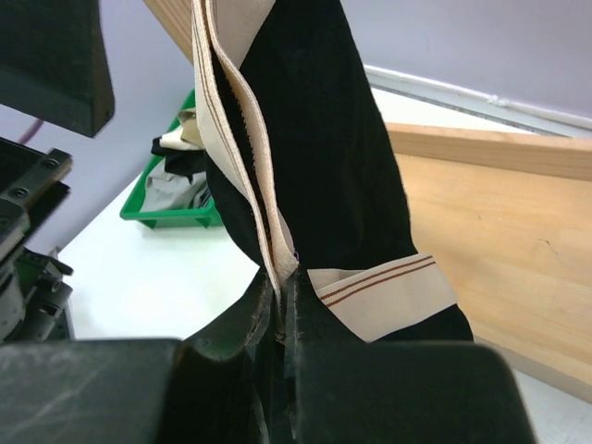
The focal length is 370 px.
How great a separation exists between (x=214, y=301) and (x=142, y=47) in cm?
59.7

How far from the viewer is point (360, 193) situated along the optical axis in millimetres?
175

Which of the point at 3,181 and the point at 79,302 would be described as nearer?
the point at 3,181

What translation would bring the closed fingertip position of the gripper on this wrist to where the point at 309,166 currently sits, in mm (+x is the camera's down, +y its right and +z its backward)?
(-44, 10, -5)

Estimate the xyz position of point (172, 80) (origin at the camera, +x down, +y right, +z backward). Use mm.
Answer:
(-341, -296, -857)

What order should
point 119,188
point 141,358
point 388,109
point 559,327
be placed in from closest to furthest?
1. point 141,358
2. point 559,327
3. point 388,109
4. point 119,188

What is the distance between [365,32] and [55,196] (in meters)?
0.62

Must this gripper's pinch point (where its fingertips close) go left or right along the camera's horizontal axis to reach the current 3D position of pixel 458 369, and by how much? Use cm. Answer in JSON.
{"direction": "right", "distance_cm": 1.9}

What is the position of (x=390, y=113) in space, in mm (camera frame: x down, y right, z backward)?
(-184, 153, -601)

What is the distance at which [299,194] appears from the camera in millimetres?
156

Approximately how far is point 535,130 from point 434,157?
0.13m

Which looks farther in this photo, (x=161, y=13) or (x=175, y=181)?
(x=175, y=181)

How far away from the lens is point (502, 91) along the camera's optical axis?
513mm

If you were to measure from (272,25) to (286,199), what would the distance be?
67mm

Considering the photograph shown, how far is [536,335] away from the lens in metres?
0.33

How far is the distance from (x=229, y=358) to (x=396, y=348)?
1.9cm

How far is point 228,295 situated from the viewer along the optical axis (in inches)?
21.48

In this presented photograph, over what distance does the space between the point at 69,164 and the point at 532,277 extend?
1.313ft

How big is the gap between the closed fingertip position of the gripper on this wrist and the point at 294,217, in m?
0.02

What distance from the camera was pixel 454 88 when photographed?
0.57 meters

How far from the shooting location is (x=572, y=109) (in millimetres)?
451

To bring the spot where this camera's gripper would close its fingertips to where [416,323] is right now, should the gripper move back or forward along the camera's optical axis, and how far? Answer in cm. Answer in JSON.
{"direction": "forward", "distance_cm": 2.2}

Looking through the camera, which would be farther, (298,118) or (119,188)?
(119,188)

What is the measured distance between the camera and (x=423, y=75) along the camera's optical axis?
2.008 ft

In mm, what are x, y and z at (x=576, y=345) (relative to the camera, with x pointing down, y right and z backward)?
(106, 244, -316)

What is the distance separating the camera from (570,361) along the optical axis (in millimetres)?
277

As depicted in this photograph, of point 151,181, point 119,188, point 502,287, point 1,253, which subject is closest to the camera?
point 1,253
